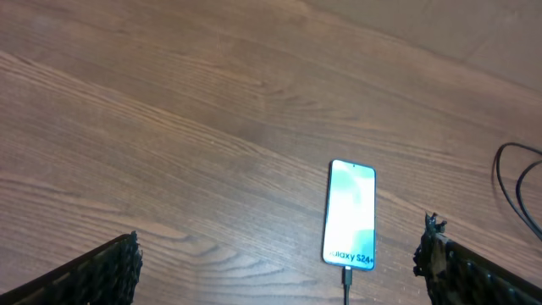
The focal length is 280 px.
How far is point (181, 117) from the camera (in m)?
0.435
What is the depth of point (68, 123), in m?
0.399
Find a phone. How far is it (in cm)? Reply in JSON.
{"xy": [349, 250], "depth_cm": 38.9}
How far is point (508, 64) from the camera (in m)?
0.595
